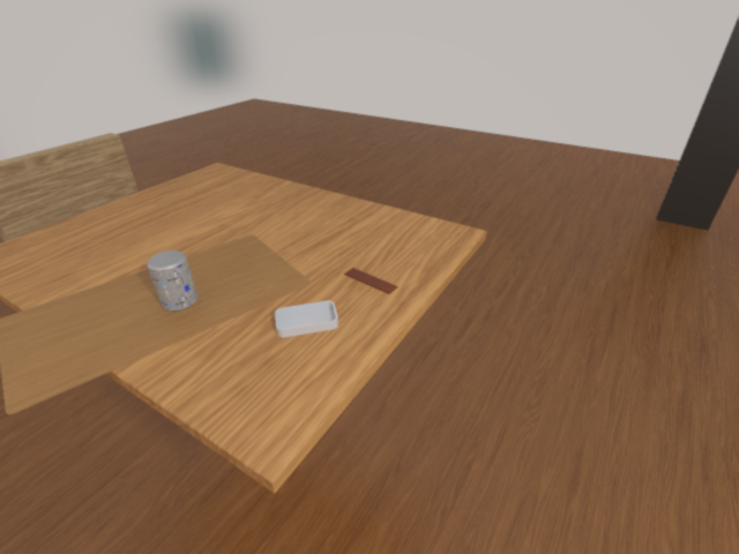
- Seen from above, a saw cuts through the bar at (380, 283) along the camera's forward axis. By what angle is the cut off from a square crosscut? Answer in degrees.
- 38 deg
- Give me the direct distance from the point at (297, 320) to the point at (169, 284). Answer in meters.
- 0.266 meters
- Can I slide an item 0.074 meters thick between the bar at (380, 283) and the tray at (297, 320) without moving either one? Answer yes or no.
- yes
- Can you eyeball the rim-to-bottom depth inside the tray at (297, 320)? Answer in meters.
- 0.017 meters
